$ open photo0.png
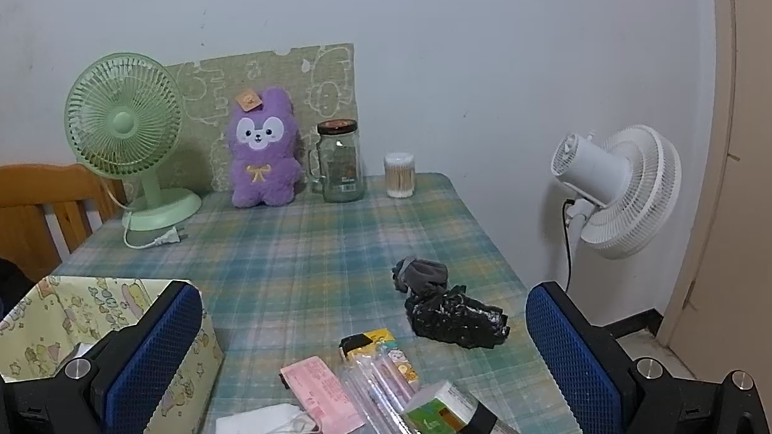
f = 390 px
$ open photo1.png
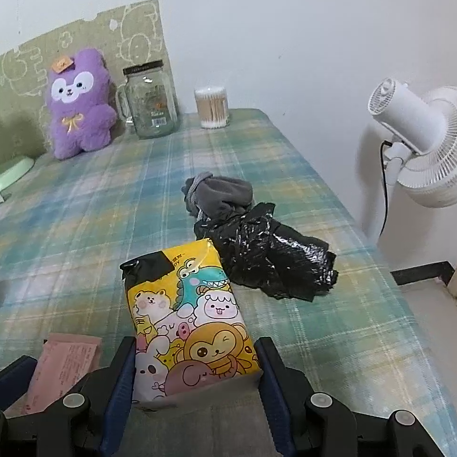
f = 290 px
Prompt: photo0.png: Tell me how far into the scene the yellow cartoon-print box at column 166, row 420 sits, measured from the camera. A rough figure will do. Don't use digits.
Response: twenty-one centimetres

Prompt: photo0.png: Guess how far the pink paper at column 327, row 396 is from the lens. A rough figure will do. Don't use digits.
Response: twenty-nine centimetres

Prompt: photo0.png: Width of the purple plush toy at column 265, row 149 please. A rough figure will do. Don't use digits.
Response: thirteen centimetres

